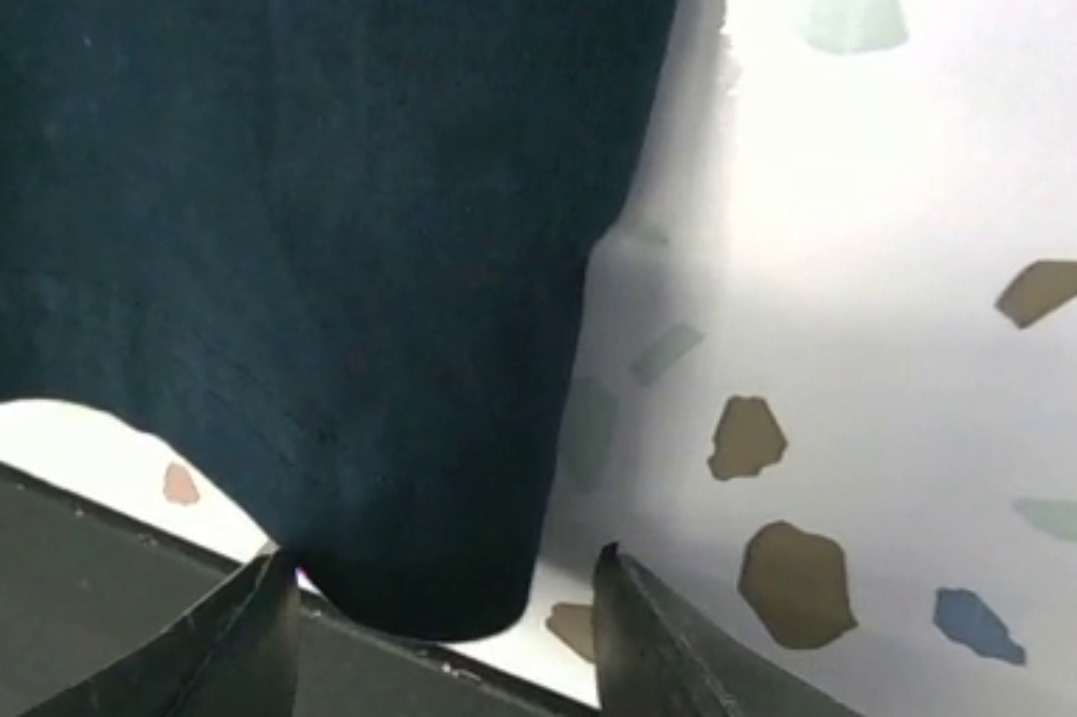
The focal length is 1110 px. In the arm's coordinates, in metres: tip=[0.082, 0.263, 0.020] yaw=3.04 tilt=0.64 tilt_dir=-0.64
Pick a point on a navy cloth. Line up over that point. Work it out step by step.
Navy cloth: at (198, 97)
Going straight down, the gripper lands at: (445, 583)
Error right in the picture ≈ -0.035 m
Error up in the picture ≈ 0.060 m
Picture right, in the arm's axes = (cos(yaw), sin(yaw)) = (cos(3.04), sin(3.04)) = (-0.995, 0.101)
Picture up, in the arm's axes = (-sin(yaw), cos(yaw)) = (-0.101, -0.995)
Move = error right * picture right + error up * picture up = -0.035 * (-0.995, 0.101) + 0.060 * (-0.101, -0.995) = (0.029, -0.063) m
Target = tip + move = (0.082, 0.263) + (0.029, -0.063) = (0.111, 0.200) m
Length of the move = sqrt(0.029^2 + (-0.063)^2) = 0.069 m
Lined up to begin with (within 0.02 m)? 0.069 >= 0.02, so no
